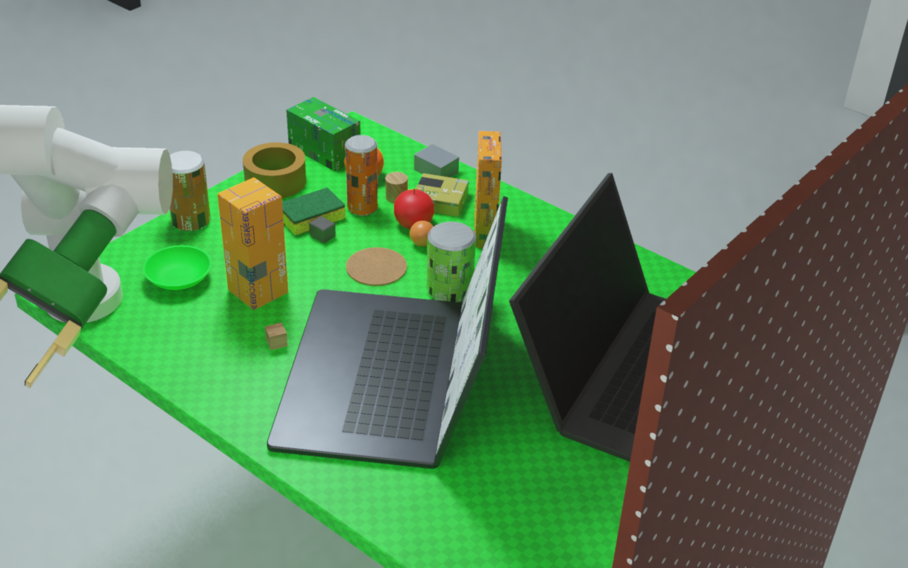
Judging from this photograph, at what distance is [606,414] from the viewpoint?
1673 millimetres

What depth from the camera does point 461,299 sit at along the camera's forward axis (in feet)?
6.14

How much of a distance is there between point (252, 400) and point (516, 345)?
40.0 centimetres

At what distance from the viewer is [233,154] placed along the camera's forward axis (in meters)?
3.49

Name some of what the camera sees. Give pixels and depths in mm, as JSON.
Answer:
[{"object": "bowl", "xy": [177, 267], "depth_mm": 1922}, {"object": "coaster", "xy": [376, 266], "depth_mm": 1939}]

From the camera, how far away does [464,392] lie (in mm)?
1506

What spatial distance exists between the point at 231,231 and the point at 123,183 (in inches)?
9.82

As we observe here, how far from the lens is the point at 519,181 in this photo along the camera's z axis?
11.216ft

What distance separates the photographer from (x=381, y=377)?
5.648ft

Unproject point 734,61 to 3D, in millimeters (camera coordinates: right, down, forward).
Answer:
(943, -747, 4033)

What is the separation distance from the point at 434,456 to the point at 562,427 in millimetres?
185

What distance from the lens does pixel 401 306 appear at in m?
1.85

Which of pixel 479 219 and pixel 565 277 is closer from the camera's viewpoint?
pixel 565 277

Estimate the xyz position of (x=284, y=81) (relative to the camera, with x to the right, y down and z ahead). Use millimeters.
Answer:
(-543, -647, 3835)

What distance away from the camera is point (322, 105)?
2191 mm

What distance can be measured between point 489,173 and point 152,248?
0.57 meters

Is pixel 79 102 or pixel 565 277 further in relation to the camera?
pixel 79 102

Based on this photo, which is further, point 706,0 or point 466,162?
point 706,0
